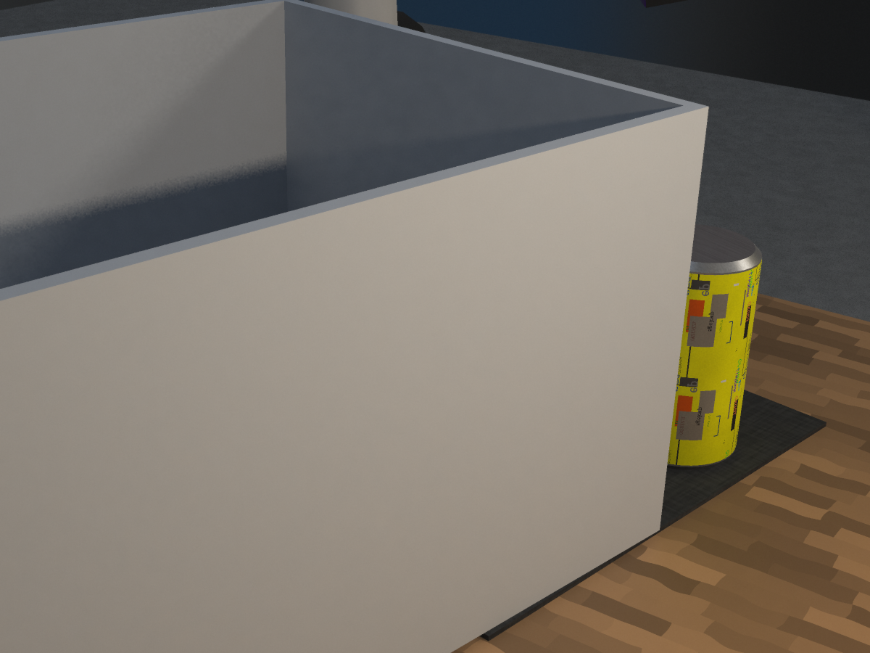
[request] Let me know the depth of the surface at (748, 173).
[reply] Roughly 416.8 centimeters
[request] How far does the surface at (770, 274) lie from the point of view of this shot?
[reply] Roughly 341.6 centimeters
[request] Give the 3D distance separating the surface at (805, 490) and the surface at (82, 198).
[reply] Roughly 42.1 centimeters
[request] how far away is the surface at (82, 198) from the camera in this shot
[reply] Roughly 73.2 centimeters
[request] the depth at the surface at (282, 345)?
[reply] Roughly 46.6 centimeters
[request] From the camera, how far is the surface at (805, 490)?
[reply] Roughly 73.5 centimeters
